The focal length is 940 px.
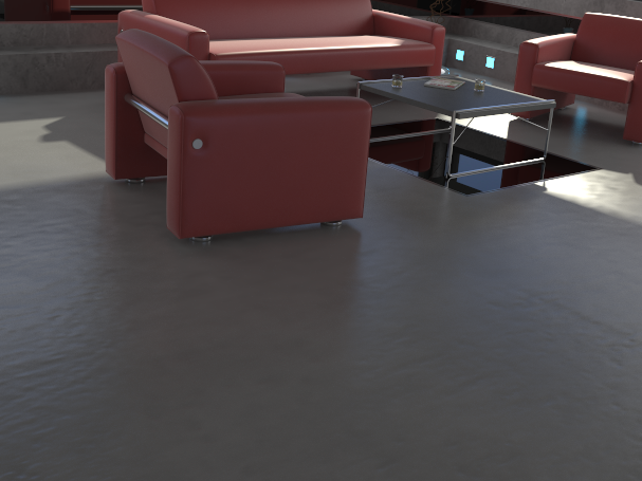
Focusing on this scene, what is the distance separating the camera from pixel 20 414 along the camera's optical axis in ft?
10.0

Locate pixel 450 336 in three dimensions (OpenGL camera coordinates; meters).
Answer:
(0.52, -0.39, -3.77)

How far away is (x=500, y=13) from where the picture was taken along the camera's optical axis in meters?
9.90

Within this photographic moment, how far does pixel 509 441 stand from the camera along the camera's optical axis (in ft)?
10.0

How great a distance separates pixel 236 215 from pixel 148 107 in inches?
31.3

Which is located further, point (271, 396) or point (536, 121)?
point (536, 121)

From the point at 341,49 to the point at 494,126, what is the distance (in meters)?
1.38

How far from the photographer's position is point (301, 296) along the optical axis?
4.05 metres

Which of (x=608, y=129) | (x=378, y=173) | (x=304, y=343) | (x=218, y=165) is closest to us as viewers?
(x=304, y=343)

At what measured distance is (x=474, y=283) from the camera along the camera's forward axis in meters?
4.32

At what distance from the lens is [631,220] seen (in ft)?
17.7

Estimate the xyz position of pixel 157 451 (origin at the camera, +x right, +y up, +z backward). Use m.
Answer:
(-0.49, -0.64, -2.90)

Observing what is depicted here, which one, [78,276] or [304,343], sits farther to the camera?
[78,276]

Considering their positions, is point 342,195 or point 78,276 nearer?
point 78,276

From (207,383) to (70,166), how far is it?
2.69 meters

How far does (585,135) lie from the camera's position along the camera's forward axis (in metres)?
7.41

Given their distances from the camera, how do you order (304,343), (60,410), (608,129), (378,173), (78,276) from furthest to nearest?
1. (608,129)
2. (378,173)
3. (78,276)
4. (304,343)
5. (60,410)

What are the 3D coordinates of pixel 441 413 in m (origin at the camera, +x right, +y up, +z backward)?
(0.41, -0.59, -3.20)

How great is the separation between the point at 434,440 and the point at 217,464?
702mm

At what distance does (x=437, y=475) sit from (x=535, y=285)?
66.6 inches

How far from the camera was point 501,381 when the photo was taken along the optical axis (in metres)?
3.45

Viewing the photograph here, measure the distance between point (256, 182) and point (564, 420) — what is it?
1.99 m

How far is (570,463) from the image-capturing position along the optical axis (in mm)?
2960
